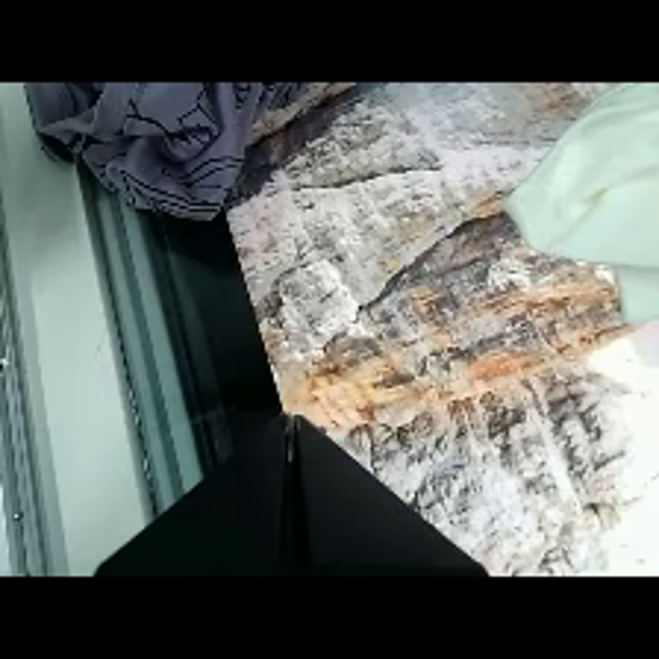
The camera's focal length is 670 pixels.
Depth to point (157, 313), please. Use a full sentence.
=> From where the picture was taken, point (157, 313) is about 20.4 inches away.
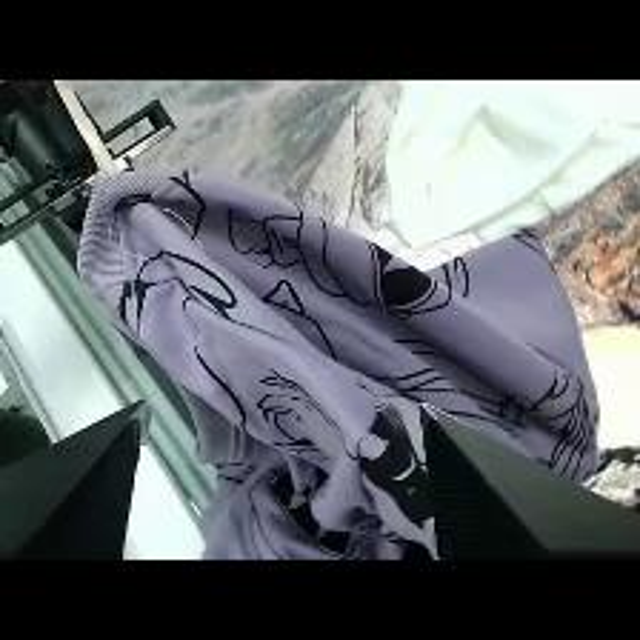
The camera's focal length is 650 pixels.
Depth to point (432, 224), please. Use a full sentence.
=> From where the picture was taken, point (432, 224) is about 22.6 inches away.
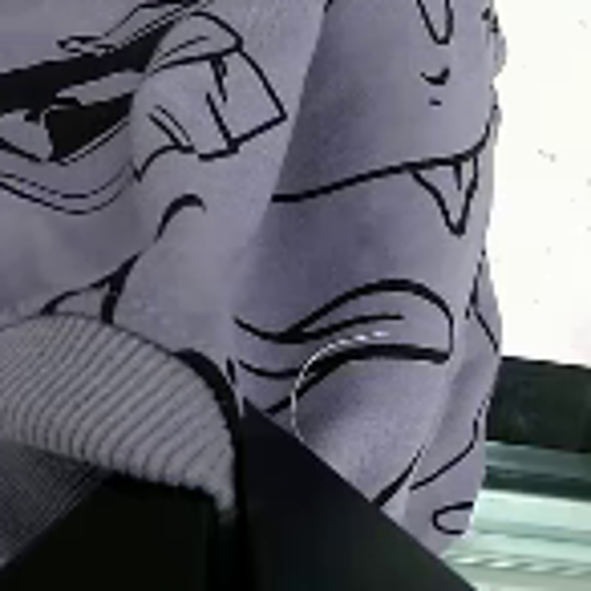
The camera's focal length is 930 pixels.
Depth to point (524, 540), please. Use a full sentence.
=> From where the picture was taken, point (524, 540) is about 16.7 inches away.
